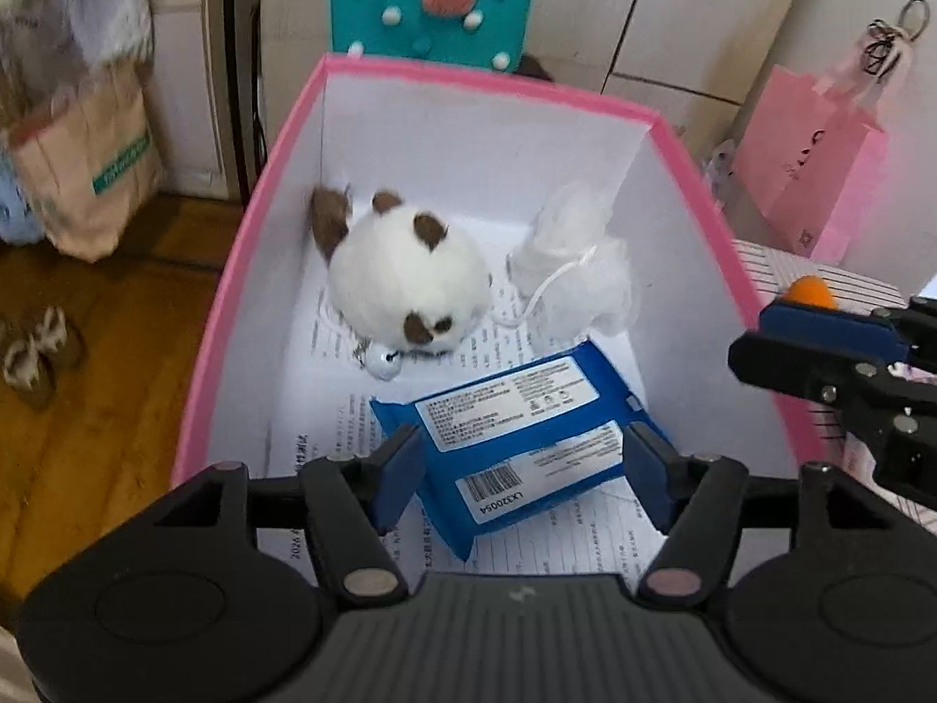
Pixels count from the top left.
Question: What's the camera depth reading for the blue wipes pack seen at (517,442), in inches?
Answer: 9.2

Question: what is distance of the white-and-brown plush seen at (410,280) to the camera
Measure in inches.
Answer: 8.8

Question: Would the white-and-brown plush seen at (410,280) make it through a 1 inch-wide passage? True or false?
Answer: False.

